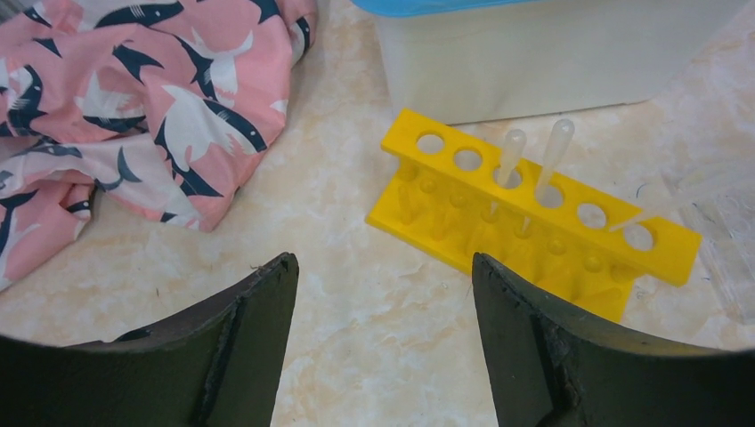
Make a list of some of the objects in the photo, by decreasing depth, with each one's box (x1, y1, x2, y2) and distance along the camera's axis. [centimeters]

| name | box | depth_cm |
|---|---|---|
| yellow test tube rack | [367, 110, 702, 322] | 36.1 |
| pink patterned cloth | [0, 0, 316, 290] | 35.5 |
| white plastic container | [353, 0, 749, 124] | 30.8 |

